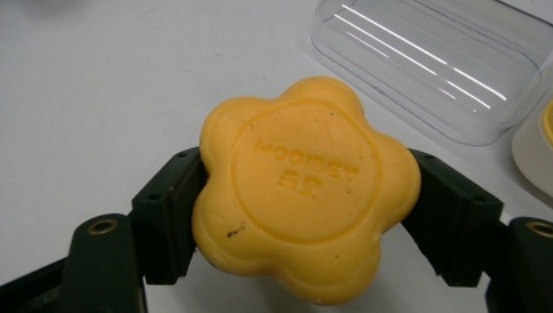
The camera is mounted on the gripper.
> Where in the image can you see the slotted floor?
not in this picture
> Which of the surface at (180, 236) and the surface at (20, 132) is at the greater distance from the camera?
surface at (20, 132)
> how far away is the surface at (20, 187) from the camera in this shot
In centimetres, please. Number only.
13.9
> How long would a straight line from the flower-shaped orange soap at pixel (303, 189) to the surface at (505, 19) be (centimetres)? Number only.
23.6
